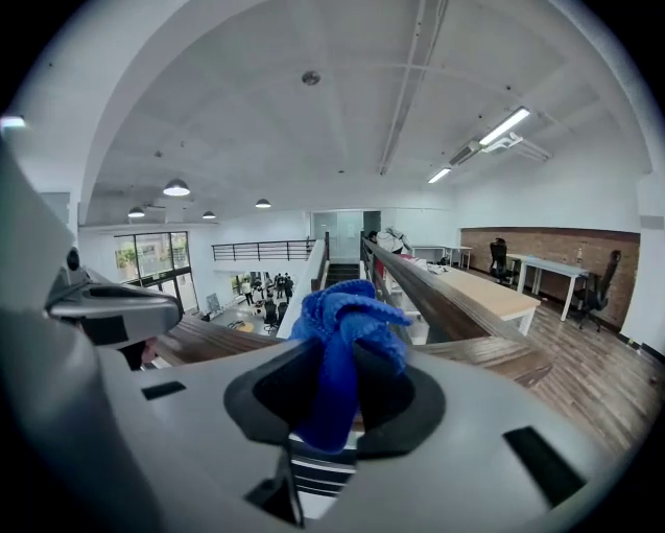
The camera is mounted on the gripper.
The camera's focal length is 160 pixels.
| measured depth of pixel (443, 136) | 100.6 inches |
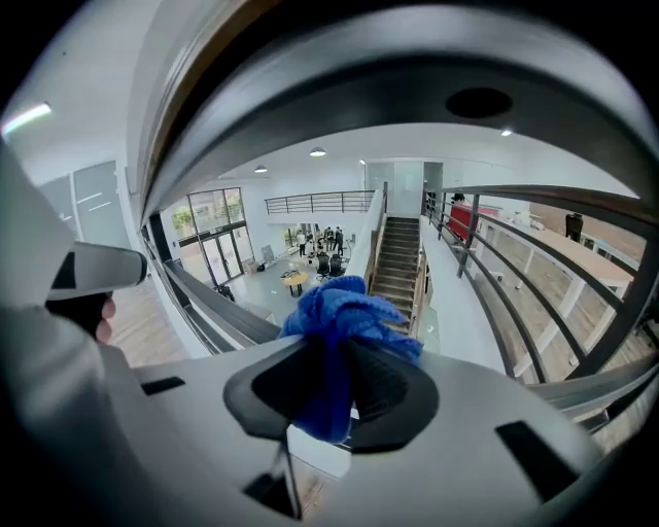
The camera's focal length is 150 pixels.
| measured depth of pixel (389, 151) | 191.3 inches |
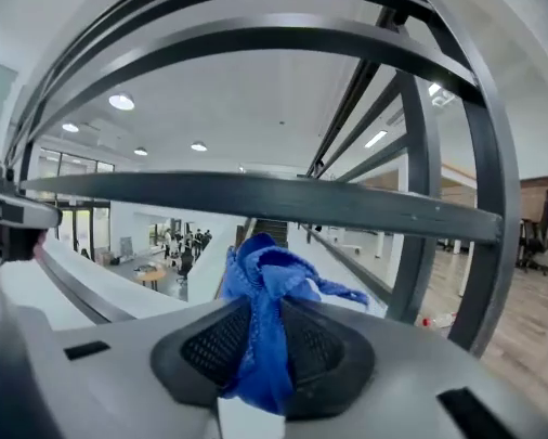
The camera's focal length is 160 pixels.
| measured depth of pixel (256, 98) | 168.3 inches |
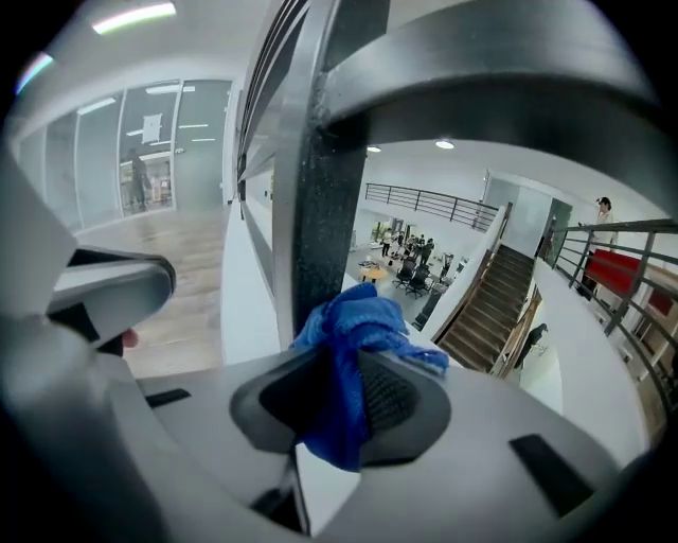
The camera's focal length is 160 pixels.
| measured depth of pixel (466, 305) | 125.6 inches |
